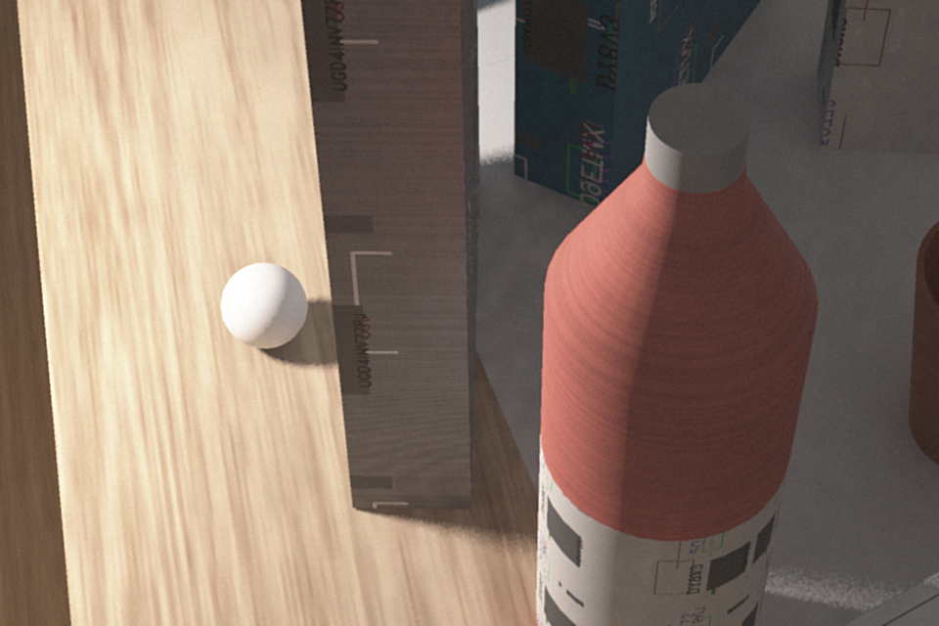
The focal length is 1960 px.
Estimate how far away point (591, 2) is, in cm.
87.6
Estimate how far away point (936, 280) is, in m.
0.846
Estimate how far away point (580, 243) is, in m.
0.619
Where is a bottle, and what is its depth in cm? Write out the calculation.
Position in the image: (671, 384)
Opposite edges: (542, 352), (808, 359)
Apparent size = √((808 - 542)² + (359 - 352)²) = 266 px
Actual size ≈ 8.6 cm
Depth = focal length · actual size / apparent size = 1960 · 8.6 / 266 = 63.4 cm
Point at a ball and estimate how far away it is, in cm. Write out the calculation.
Position in the image: (264, 305)
Opposite edges: (221, 305), (306, 305)
Apparent size = 306 - 221 = 85 px
Actual size ≈ 3.9 cm
Depth = focal length · actual size / apparent size = 1960 · 3.9 / 85 = 89.9 cm
